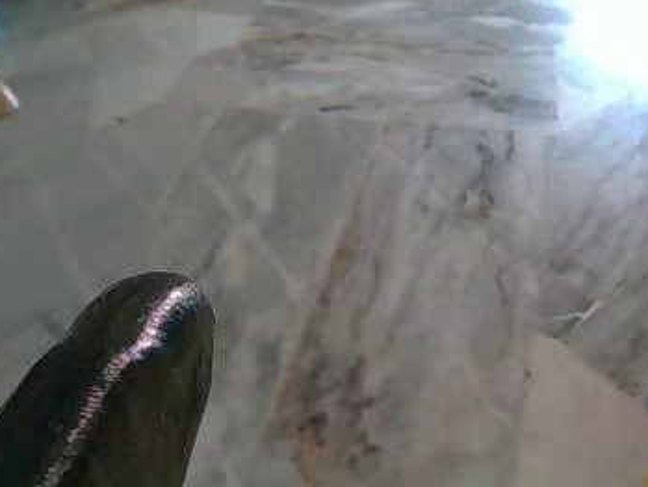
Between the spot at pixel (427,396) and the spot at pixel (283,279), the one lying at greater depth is the spot at pixel (283,279).
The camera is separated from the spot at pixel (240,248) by 117.0 centimetres.
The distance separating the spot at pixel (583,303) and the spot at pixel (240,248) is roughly 51.5 centimetres.
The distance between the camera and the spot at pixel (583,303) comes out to 104.1 centimetres.
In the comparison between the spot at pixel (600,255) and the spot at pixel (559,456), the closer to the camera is the spot at pixel (559,456).
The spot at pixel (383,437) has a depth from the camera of 91.4 centimetres.
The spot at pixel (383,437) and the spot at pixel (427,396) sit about 8.2 centimetres from each other.
